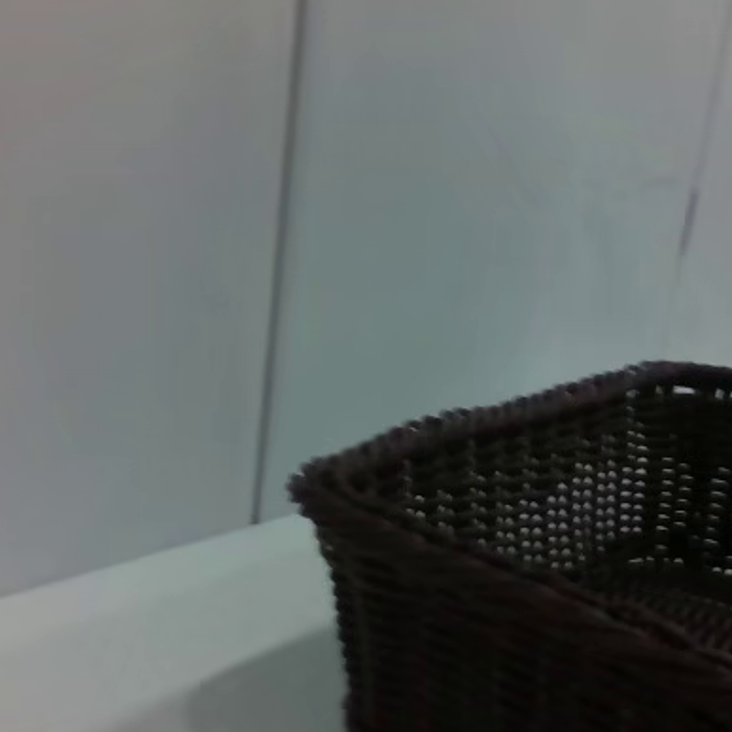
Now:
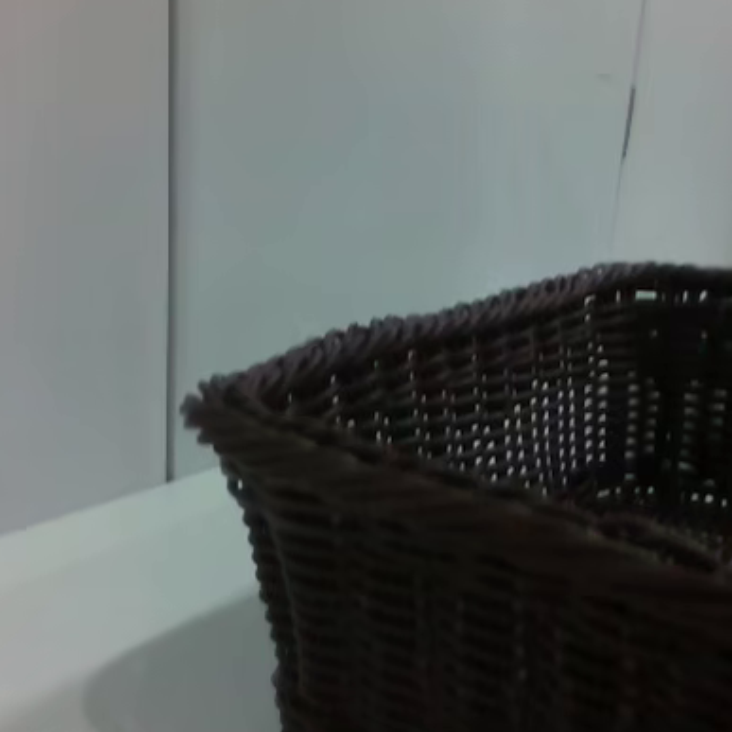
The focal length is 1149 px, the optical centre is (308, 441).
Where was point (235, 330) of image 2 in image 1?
[322, 397]
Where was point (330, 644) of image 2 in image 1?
[391, 680]
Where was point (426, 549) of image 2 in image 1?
[472, 613]
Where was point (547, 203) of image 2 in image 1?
[606, 291]
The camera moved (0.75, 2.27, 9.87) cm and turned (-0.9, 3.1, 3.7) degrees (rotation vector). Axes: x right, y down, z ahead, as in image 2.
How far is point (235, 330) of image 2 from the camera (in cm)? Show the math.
In image 1: (322, 397)
Lens distortion: small
With the camera's turn undone = (322, 397) rotated by (0.9, -3.1, -3.7) degrees = (256, 380)
Shift in y = 380 - 330 = 50 px
Pixels from centre = 380 - 441 = -61 px
Depth = (focal length * move down - pixels from centre * move ahead) / shift = (1149 * 2.27 - (-61) * 9.87) / 50 = (2608.23 - (-602.07)) / 50 = 3210.3 / 50 = 64.2 cm
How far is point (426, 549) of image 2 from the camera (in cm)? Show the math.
In image 1: (472, 613)
Lens distortion: small
With the camera's turn undone = (472, 613) rotated by (0.9, -3.1, -3.7) degrees = (419, 585)
Shift in y = 585 - 549 = 36 px
Pixels from centre = 585 - 441 = 144 px
Depth = (focal length * move down - pixels from centre * move ahead) / shift = (1149 * 2.27 - 144 * 9.87) / 36 = (2608.23 - 1421.28) / 36 = 1186.95 / 36 = 33.0 cm
